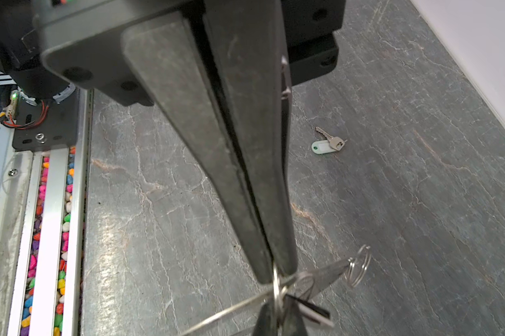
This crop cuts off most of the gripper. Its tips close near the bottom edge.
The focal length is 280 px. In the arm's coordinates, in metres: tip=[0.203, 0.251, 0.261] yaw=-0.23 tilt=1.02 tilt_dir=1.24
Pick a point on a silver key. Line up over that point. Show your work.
Silver key: pixel (335, 140)
Going straight down, the gripper lands at: (273, 319)
Gap right in the image ≈ 0.140 m
Gap up in the image ≈ 0.252 m
Image right, in the arm's axes = (cos(yaw), sin(yaw)) = (cos(-0.23), sin(-0.23)) = (0.974, -0.228)
Image up, in the arm's axes = (-sin(yaw), cos(yaw)) = (0.228, 0.974)
Move = gap right × image right + gap up × image up = 0.140 × (0.974, -0.228) + 0.252 × (0.228, 0.974) = (0.194, 0.214) m
Target = tip + move = (0.203, 0.251) + (0.194, 0.214) = (0.397, 0.465) m
Length of the move = √(0.194² + 0.214²) = 0.289 m
Lined up to begin with (within 0.02 m)? 0.289 ≥ 0.02, so no
